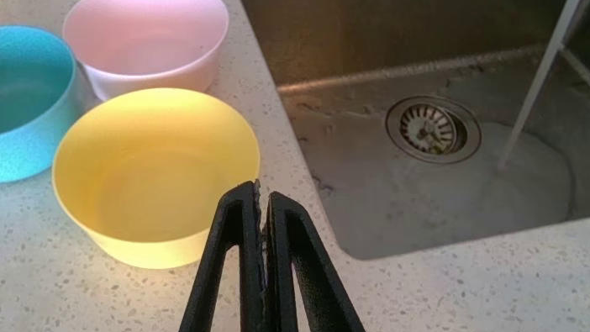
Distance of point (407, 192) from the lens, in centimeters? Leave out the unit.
64.4
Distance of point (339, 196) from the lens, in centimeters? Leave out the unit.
63.3
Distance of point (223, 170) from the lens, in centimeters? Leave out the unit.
34.6
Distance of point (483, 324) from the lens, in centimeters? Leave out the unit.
31.4
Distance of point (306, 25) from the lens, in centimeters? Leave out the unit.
70.5
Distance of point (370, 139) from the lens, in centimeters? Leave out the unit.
69.2
